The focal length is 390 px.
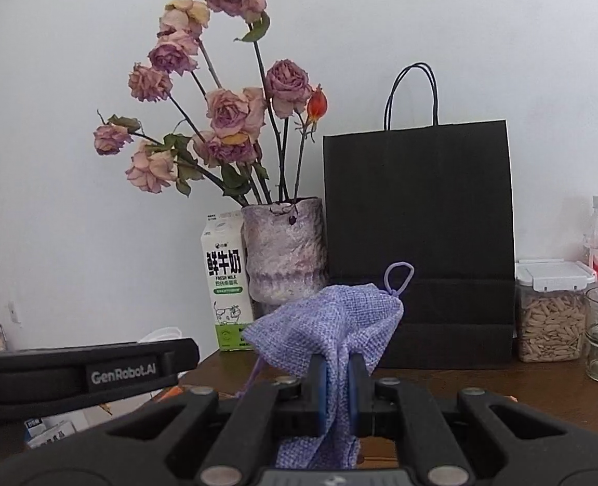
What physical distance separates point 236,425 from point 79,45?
1150mm

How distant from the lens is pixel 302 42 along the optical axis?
24.05 inches

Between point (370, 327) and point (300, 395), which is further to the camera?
point (370, 327)

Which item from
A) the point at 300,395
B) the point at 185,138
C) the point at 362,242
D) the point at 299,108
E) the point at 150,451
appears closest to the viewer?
the point at 150,451

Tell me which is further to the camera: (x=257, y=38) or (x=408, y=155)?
(x=408, y=155)

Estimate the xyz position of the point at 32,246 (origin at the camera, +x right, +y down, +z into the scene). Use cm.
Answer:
(-88.7, -0.8, 106.4)

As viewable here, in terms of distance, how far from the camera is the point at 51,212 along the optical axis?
983 mm

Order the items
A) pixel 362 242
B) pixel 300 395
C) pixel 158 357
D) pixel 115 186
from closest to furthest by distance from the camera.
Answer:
pixel 300 395 → pixel 158 357 → pixel 362 242 → pixel 115 186

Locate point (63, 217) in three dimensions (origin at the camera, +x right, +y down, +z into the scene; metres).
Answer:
(-0.674, -0.084, 0.957)

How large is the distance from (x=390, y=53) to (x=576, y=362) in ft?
1.784

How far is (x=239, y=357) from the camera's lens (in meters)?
0.613

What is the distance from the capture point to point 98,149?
22.16 inches

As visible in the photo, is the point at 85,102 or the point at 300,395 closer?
the point at 300,395

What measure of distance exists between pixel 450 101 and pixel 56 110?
3.356 ft

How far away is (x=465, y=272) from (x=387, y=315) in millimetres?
337

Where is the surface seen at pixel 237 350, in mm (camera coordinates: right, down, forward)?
(-109, 182, 643)

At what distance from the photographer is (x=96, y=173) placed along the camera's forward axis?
0.868 metres

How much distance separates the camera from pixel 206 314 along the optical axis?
786 mm

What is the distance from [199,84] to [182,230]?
29.6 centimetres

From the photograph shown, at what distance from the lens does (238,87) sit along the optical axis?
67.3 centimetres

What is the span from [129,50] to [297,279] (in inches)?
27.14

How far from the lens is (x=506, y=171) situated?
1.353 ft

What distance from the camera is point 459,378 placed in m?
0.452
